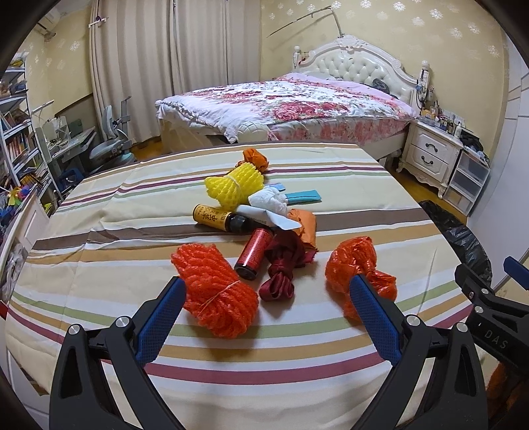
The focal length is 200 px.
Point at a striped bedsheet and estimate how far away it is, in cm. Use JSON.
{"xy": [304, 369], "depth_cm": 12.7}
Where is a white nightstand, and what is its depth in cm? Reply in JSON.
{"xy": [430, 154], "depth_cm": 124.9}
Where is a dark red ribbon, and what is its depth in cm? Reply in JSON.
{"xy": [285, 253], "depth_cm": 18.9}
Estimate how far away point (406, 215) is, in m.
0.252
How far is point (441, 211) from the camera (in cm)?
37.0
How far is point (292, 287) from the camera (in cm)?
17.5
